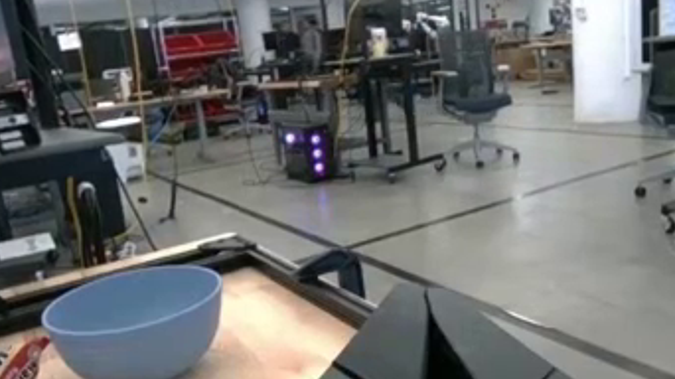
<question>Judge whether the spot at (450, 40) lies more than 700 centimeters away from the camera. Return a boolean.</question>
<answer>False</answer>
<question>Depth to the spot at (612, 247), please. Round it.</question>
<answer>It's roughly 329 centimeters from the lens.</answer>
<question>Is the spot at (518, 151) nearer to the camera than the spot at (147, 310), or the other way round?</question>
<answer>That's the spot at (147, 310).</answer>
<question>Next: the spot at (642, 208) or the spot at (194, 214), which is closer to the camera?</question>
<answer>I'd say the spot at (642, 208).</answer>
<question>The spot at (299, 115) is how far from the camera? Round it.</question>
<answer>Roughly 565 centimeters from the viewpoint.</answer>
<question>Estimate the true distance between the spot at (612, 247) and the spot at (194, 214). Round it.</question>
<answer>About 299 centimeters.</answer>
